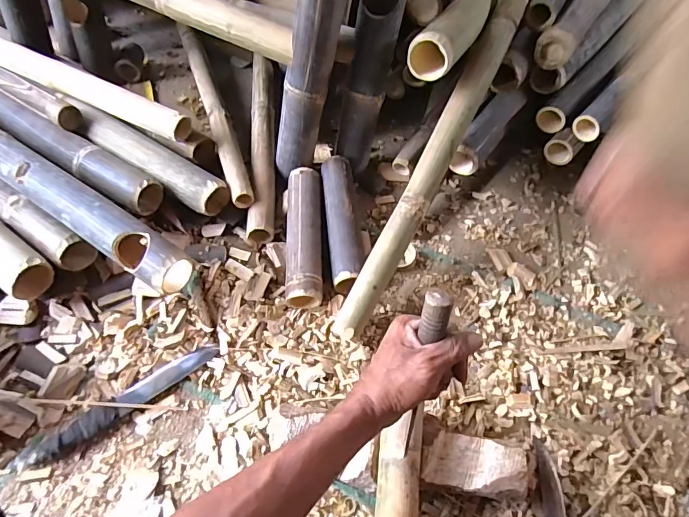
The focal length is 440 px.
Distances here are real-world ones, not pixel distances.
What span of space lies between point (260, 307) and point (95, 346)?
25.3 centimetres

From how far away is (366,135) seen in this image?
82.3 cm

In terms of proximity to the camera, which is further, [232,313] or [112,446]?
[232,313]

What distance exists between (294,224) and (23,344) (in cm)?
45.0

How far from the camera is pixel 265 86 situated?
945 millimetres

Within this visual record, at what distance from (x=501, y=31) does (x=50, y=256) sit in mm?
802

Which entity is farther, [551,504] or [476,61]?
[476,61]

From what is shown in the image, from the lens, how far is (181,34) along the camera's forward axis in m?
1.06

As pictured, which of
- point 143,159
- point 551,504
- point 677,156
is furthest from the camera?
point 143,159

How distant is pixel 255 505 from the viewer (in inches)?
12.32

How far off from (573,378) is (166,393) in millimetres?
613

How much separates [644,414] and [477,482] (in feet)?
0.98

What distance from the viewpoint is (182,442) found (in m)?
0.61

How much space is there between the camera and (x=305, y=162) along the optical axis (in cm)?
80.9

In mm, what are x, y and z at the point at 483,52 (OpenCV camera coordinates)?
(230, -340, 725)

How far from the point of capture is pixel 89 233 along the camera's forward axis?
631 millimetres

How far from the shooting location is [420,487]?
0.54 m

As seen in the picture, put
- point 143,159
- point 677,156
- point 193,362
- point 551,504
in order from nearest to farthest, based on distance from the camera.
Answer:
point 677,156, point 551,504, point 193,362, point 143,159

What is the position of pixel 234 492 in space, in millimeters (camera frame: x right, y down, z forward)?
(-80, 169, 316)

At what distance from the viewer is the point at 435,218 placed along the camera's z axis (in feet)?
2.73

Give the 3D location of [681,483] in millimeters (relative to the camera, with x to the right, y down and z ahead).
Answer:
(463, 309, 604)

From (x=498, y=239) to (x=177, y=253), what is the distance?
21.84 inches
